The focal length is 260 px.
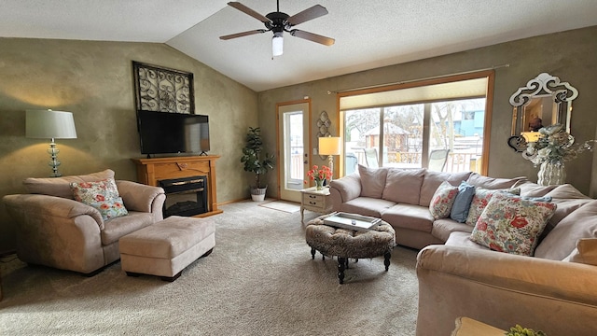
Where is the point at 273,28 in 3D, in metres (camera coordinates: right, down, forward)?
(-0.23, -1.31, 2.40)

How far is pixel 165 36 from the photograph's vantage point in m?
4.01

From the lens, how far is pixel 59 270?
2.63 m

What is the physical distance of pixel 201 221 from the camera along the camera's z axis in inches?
113

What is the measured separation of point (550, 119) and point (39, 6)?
561 centimetres

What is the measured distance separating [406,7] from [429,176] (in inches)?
80.9

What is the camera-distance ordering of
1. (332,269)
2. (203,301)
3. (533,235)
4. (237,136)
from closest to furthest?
(533,235) < (203,301) < (332,269) < (237,136)

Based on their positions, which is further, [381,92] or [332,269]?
[381,92]

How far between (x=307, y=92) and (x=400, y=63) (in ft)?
5.90

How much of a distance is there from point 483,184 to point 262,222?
303 cm

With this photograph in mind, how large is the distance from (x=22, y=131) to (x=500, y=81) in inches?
234

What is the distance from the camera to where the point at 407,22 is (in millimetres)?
3021

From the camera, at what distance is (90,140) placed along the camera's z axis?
366cm

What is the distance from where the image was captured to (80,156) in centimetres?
359

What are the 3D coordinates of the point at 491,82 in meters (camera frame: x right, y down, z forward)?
(2.44, -1.08, 3.24)

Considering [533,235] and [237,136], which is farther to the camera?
[237,136]

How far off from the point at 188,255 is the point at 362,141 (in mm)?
3374

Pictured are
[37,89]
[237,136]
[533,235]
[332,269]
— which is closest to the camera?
[533,235]

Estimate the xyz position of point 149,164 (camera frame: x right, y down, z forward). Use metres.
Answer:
(-2.28, -0.05, 3.92)

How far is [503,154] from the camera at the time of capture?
10.6 feet

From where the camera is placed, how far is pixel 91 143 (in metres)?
3.68

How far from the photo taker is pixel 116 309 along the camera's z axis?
202cm

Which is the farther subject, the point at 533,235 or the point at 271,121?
the point at 271,121
